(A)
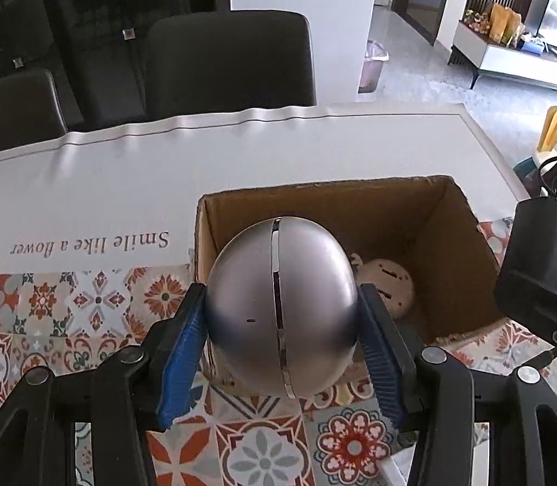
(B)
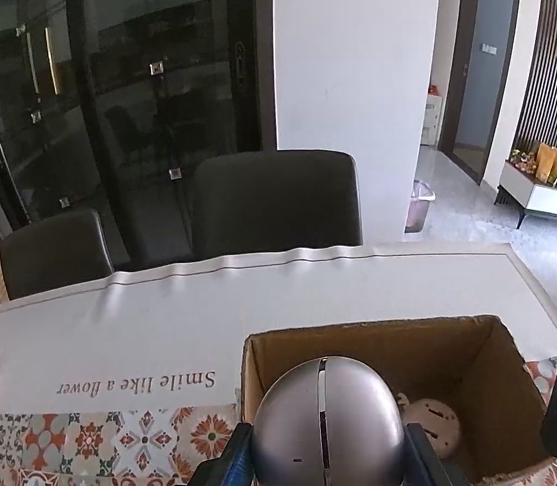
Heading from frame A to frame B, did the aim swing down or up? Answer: Up
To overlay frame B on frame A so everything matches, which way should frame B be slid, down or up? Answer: Up
